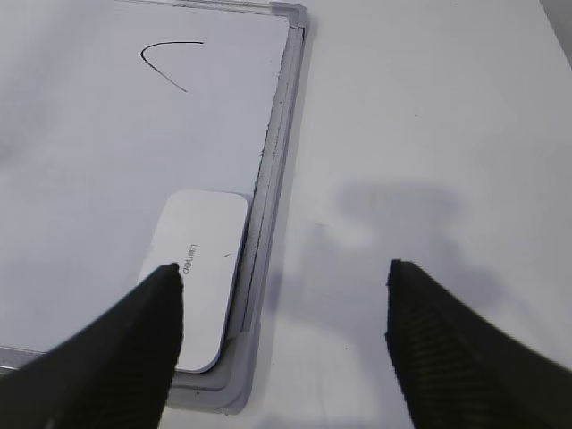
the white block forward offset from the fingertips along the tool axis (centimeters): 14.9
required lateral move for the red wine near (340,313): no red wine in view
